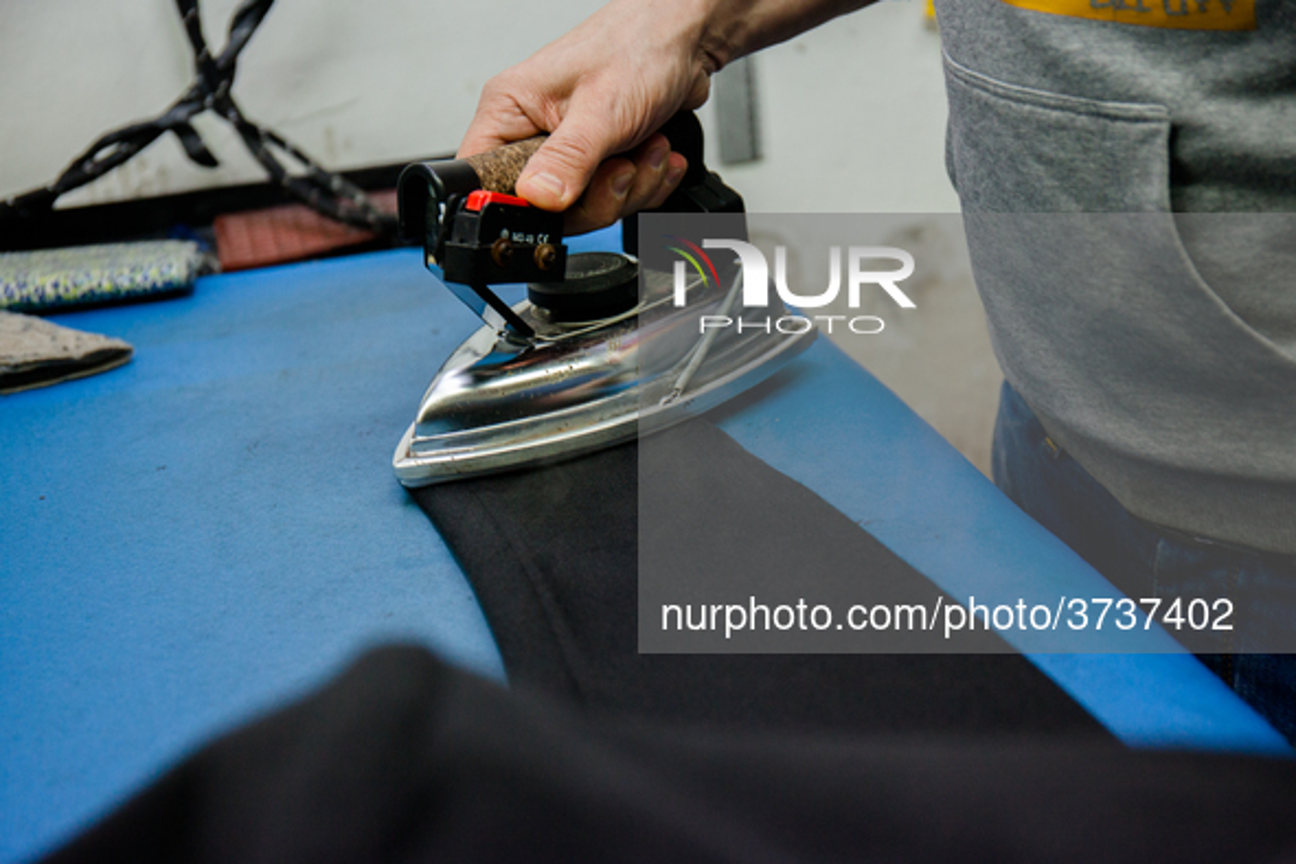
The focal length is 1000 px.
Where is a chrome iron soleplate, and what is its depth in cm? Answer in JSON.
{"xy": [577, 426], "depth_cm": 44.4}
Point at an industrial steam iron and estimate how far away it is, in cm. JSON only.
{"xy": [573, 323], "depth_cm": 48.3}
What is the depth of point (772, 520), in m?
0.389
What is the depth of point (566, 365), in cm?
45.2
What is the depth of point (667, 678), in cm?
32.0
